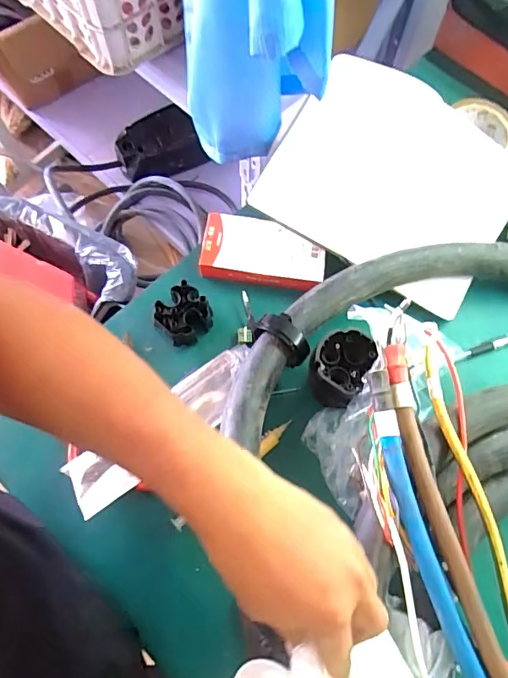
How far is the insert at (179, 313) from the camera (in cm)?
53.6
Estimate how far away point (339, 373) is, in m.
0.47
